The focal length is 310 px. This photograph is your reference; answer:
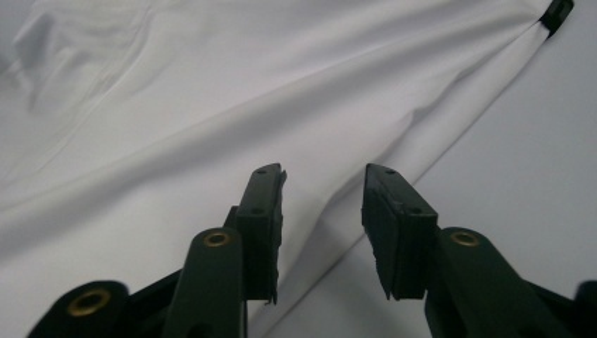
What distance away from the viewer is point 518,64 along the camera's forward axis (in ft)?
0.571

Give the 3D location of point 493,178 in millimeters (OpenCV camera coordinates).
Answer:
(90, 4, 140)

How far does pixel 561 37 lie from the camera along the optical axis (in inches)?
7.45

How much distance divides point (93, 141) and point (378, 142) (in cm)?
14.0

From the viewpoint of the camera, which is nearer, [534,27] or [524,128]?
[524,128]

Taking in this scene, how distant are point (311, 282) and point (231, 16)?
176 millimetres

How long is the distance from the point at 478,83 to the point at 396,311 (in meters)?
0.127

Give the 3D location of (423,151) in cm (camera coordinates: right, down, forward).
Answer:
(5.6, -0.8, 13.7)

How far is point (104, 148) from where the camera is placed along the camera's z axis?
0.492 ft

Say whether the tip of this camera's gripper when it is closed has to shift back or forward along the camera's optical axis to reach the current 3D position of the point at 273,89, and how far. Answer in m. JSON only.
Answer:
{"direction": "forward", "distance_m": 0.052}

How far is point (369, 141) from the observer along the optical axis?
140mm

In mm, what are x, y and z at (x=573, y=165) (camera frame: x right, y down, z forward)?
(130, -2, 144)

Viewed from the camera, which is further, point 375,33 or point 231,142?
point 375,33

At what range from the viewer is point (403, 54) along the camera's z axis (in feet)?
0.575

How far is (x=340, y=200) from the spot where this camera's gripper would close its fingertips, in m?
0.012

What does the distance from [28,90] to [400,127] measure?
20.9 centimetres

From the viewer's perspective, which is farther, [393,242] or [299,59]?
[299,59]

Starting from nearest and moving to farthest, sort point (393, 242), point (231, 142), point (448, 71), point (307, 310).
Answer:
point (393, 242) < point (307, 310) < point (231, 142) < point (448, 71)

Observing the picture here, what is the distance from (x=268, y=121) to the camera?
5.97 inches

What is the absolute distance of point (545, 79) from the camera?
171 mm

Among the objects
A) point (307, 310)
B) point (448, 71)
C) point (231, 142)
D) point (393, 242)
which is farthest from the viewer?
point (448, 71)

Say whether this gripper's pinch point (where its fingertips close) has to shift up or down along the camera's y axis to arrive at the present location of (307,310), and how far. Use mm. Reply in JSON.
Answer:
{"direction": "down", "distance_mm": 47}

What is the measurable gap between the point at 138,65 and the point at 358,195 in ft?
0.487

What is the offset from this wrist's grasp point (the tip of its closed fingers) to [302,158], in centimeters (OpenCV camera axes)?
(-0.7, -1.1, 2.6)

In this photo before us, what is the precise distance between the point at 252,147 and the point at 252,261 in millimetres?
81

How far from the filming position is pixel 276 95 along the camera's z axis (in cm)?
15.9

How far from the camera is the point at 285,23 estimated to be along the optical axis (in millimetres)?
193
